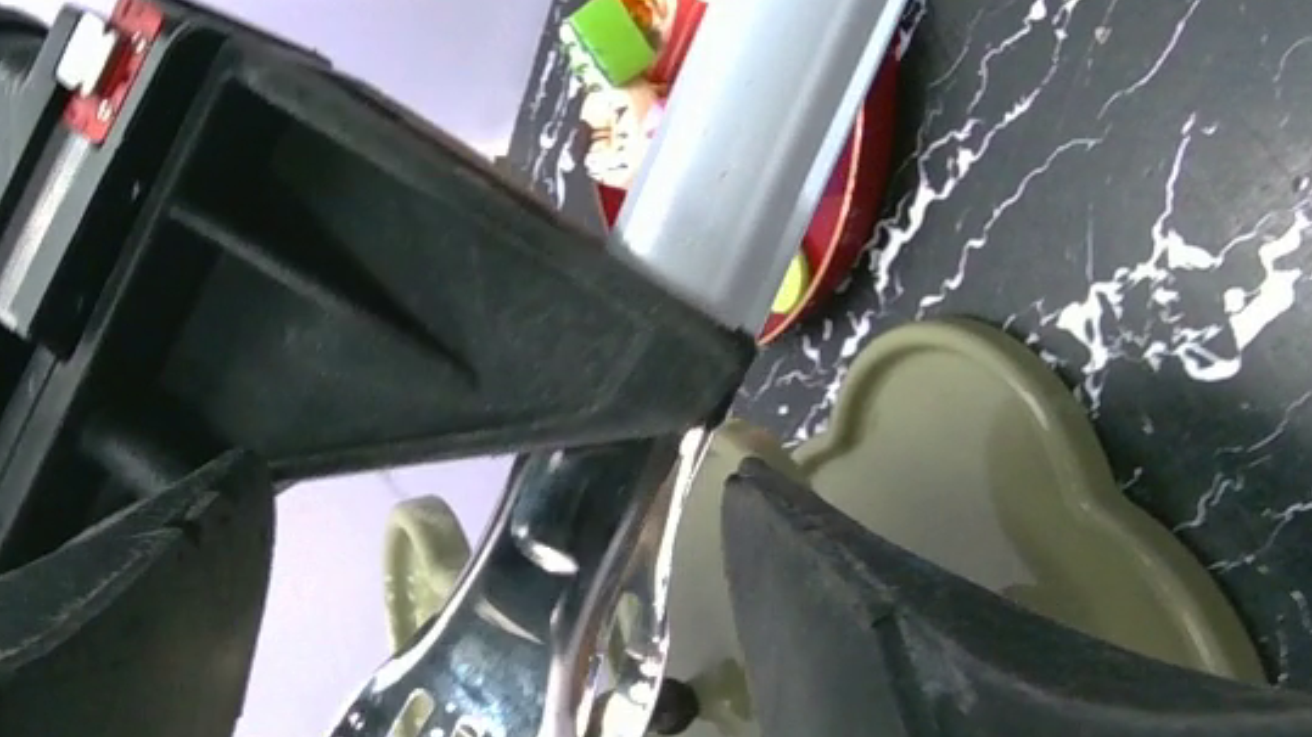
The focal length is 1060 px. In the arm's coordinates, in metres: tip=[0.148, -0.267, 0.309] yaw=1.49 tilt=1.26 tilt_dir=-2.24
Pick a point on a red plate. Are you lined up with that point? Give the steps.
Red plate: pixel (843, 224)
Spot straight below the gripper: (532, 462)
Error right in the picture ≈ -0.272 m (as if seen from straight overhead; perspective puts the point's pixel right of the landing spot)
Error up in the picture ≈ -0.040 m (as if seen from straight overhead; perspective puts the point's pixel above the landing spot)
Picture right, in the arm's axes = (cos(yaw), sin(yaw)) = (cos(1.49), sin(1.49)) = (0.081, 0.997)
Picture up, in the arm's axes = (-sin(yaw), cos(yaw)) = (-0.997, 0.081)
Move = error right · picture right + error up · picture up = -0.272 · (0.081, 0.997) + (-0.040) · (-0.997, 0.081) = (0.018, -0.274) m
New position = tip + move = (0.148, -0.267) + (0.018, -0.274) = (0.166, -0.541) m
Distance to move = √(0.018² + (-0.274)²) = 0.275 m
Lined up (within 0.02 m)? 0.275 ≥ 0.02, so no
